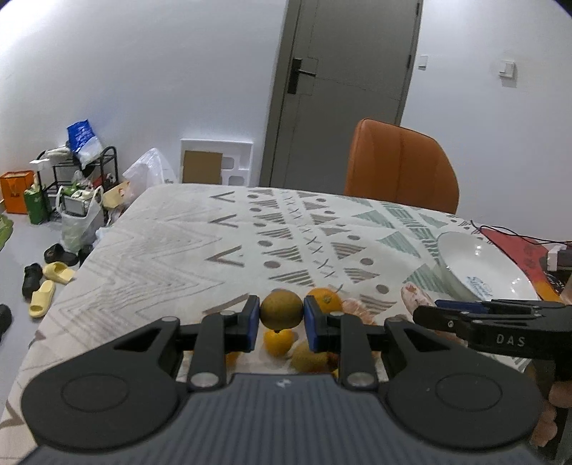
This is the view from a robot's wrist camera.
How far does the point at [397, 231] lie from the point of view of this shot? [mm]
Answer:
approx. 426 millimeters
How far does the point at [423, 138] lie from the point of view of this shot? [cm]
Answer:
approx. 79.2 centimeters
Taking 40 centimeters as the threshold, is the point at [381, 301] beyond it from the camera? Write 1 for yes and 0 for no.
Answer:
0
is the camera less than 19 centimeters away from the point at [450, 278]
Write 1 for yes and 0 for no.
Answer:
0
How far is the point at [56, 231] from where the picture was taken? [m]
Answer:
approx. 1.326 meters
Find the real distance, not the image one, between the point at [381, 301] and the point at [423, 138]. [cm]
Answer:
approx. 76.4 centimeters
